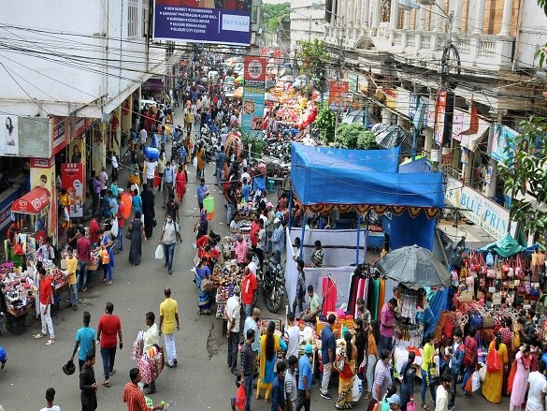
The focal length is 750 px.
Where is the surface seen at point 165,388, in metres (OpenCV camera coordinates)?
(-1.71, 2.92, 11.92)

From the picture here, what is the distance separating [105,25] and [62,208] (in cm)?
478

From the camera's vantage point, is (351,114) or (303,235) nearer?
(303,235)

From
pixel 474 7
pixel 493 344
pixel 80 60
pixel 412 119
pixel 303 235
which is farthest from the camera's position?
pixel 412 119

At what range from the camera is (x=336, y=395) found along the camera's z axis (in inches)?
477

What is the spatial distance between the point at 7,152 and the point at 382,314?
32.3ft

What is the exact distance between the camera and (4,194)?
64.7 feet

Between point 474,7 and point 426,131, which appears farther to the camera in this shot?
point 426,131

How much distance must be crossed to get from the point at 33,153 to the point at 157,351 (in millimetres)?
8242

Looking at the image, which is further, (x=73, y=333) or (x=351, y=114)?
(x=351, y=114)

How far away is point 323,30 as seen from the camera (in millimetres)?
64901

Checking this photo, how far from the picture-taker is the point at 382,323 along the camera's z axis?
13116 mm

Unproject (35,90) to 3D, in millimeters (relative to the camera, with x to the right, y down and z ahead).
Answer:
(-5837, -2816, 18431)

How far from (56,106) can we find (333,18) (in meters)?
43.8

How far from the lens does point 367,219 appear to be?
1719cm

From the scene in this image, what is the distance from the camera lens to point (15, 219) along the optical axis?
16.7 m

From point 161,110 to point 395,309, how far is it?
28122mm

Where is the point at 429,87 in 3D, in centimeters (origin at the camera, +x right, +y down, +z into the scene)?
(634, -478, 3017)

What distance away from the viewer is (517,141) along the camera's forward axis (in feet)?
27.7

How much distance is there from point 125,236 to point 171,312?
26.6ft

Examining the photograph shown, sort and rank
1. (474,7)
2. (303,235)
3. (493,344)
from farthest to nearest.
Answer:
(474,7) > (303,235) > (493,344)

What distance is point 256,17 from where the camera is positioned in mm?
25478

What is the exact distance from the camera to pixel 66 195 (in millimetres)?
19490
